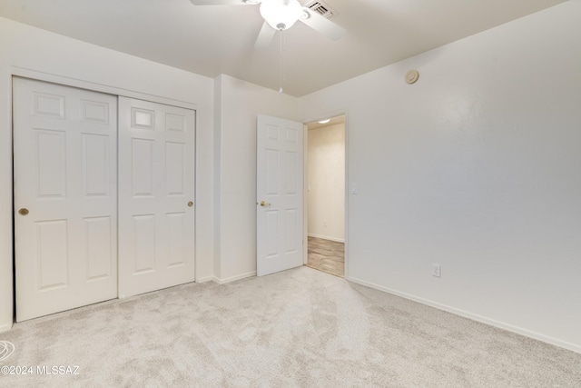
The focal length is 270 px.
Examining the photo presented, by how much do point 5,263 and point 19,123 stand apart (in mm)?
1114

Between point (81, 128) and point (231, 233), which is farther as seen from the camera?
point (231, 233)

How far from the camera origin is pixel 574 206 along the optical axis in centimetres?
187

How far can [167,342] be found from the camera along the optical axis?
6.31ft

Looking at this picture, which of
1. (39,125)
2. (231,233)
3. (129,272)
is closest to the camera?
(39,125)

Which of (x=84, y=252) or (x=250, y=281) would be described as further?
(x=250, y=281)

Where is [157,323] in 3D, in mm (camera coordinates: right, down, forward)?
(-1078, 1052, 2176)

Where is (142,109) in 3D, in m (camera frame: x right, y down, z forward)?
(-1.51, -0.86, 2.74)

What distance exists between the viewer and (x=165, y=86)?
2.87 metres

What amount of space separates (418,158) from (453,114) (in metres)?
0.47

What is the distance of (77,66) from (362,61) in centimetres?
265

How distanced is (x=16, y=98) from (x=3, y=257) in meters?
1.26

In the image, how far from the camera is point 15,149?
2148 mm

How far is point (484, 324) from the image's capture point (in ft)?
7.20

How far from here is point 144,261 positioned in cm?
279

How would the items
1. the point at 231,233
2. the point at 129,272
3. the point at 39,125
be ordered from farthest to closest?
1. the point at 231,233
2. the point at 129,272
3. the point at 39,125

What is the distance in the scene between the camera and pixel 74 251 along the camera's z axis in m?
2.42

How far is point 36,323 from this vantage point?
217 cm

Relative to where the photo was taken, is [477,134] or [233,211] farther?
[233,211]

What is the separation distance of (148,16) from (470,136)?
2.77 m

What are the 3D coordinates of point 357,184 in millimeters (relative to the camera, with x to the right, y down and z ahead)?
(778, -116, 3131)

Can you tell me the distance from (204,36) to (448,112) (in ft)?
7.39

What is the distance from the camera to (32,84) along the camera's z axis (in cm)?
221
